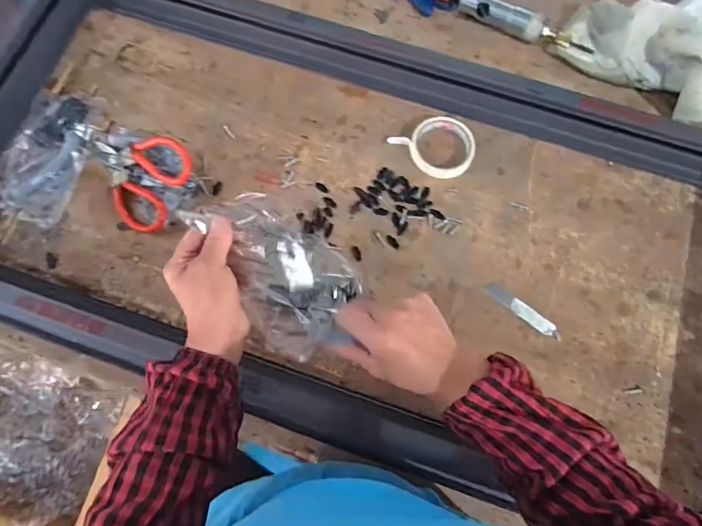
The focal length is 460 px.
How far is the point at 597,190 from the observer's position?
2.164 feet

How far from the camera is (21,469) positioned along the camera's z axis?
1.162 meters

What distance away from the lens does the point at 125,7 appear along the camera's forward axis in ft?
2.326

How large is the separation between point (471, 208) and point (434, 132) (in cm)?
13.1

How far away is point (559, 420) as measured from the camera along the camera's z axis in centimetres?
39.2

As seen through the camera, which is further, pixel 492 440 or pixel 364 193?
pixel 364 193

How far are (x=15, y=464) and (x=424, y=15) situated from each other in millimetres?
1395

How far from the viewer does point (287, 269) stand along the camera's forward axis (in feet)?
1.470

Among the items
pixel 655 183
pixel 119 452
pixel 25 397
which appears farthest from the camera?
pixel 25 397

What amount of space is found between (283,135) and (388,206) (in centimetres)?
19.2

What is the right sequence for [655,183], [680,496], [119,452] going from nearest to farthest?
[119,452] → [680,496] → [655,183]

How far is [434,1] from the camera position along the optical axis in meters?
0.726

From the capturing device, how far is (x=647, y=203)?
0.657m

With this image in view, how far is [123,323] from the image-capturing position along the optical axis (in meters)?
0.559

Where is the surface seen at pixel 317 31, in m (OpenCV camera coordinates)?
(-0.050, -0.348, 0.671)

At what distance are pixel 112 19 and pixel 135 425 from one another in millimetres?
663

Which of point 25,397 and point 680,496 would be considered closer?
point 680,496

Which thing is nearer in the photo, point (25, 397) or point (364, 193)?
point (364, 193)

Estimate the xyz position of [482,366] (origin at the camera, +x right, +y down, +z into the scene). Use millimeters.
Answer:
(120, 94, 421)

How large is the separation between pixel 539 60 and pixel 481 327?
17.15 inches

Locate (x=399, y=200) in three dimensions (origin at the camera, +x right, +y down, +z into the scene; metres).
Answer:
(0.070, -0.091, 0.654)

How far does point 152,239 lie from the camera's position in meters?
0.616

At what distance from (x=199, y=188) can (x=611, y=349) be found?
0.609 m
